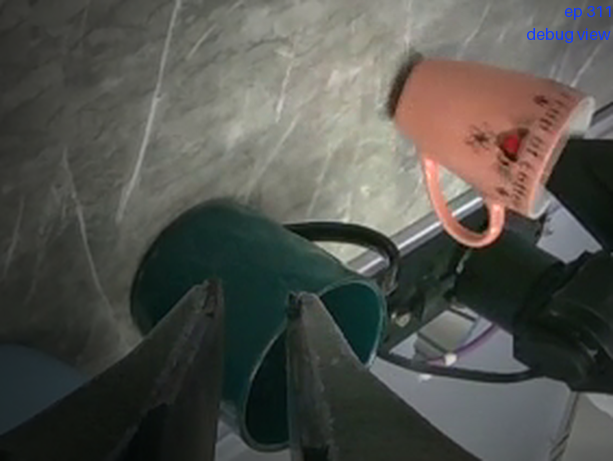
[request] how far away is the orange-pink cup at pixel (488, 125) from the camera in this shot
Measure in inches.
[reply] 17.0 in.
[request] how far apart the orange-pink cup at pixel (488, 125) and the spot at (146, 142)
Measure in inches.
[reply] 6.9 in.
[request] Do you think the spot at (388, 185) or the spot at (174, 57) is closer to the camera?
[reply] The spot at (174, 57).
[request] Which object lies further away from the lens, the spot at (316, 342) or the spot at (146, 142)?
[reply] The spot at (146, 142).
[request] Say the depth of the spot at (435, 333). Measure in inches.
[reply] 25.6 in.
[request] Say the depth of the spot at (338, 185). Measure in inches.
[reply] 18.7 in.
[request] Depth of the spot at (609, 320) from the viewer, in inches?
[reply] 19.7 in.
